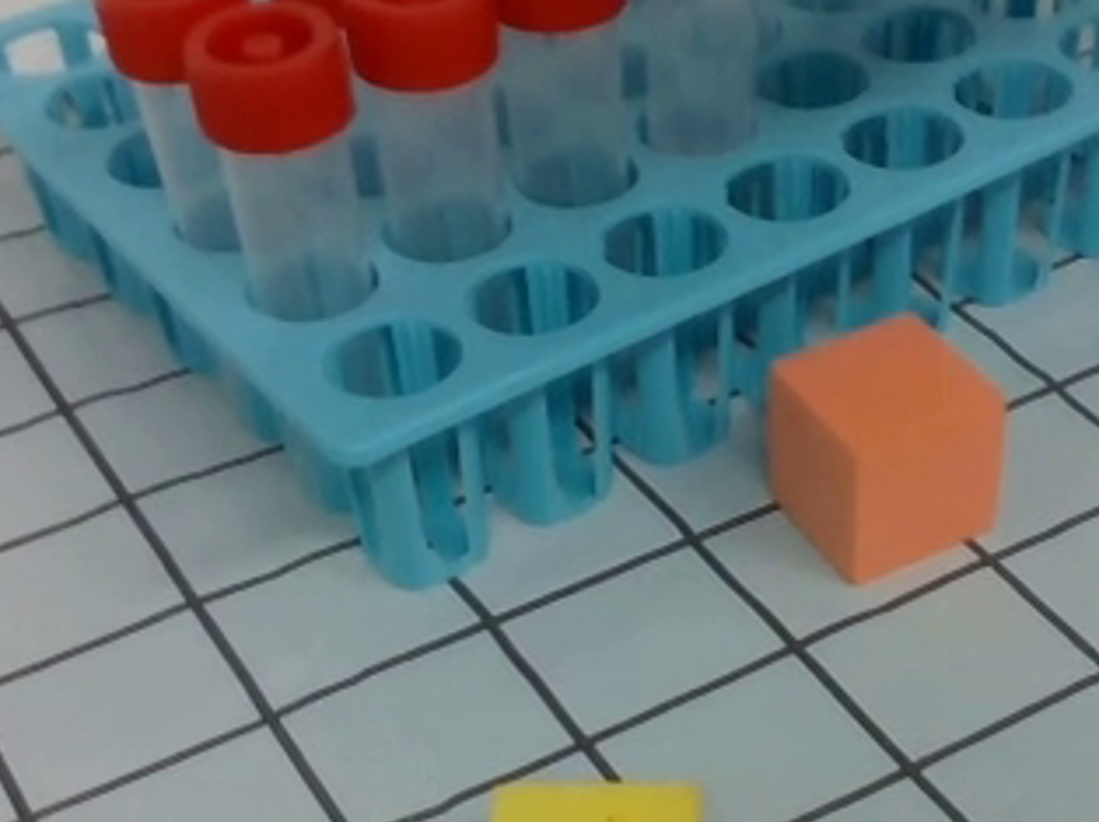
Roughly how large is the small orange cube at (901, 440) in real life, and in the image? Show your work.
Actual size: about 5.0 cm
Endpoints: (776, 488), (1002, 403)
Size in pixels = sqrt((1002 - 776)^2 + (488 - 403)^2) = 241 px
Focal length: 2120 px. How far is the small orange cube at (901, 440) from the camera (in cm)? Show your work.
Distance = focal length * actual size / size in pixels = 2120 * 5.0 / 241 = 44.0 cm
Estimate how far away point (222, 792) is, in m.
0.392
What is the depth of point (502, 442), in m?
0.431
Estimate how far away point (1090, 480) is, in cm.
45.1
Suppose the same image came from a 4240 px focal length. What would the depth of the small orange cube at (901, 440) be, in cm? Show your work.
Distance = focal length * actual size / size in pixels = 4240 * 5.0 / 241 = 88.0 cm
